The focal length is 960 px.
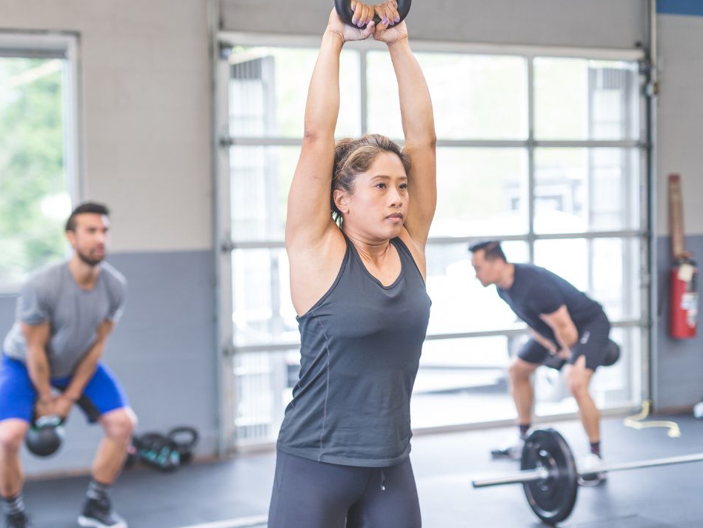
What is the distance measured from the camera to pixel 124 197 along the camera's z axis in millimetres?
4811

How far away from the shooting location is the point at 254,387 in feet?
17.1

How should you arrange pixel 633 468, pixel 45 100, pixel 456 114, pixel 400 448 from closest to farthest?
pixel 400 448 < pixel 633 468 < pixel 45 100 < pixel 456 114

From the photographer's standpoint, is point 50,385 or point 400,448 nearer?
point 400,448

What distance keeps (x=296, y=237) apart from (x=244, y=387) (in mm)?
3600

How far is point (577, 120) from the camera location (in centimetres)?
603

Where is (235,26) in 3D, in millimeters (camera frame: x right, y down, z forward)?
(-608, -1248, 5017)

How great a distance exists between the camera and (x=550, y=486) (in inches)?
142

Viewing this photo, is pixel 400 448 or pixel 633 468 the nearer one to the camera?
pixel 400 448

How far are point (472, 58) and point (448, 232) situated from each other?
1035mm

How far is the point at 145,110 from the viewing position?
485 cm

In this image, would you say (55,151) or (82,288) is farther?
(55,151)

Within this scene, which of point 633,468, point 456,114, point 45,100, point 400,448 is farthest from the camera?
point 456,114

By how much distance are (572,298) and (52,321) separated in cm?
230

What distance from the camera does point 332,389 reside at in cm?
165

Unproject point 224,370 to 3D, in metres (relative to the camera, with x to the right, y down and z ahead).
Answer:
(-0.67, 0.56, 5.03)

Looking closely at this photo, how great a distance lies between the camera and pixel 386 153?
5.64 feet

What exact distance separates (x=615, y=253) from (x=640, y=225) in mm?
230

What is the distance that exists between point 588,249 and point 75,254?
347cm

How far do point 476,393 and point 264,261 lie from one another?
1.60 meters

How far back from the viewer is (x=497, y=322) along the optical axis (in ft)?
18.7

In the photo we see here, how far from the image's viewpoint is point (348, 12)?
1704 millimetres

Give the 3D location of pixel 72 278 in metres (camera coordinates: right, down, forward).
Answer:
(-1.08, 0.06, 3.69)
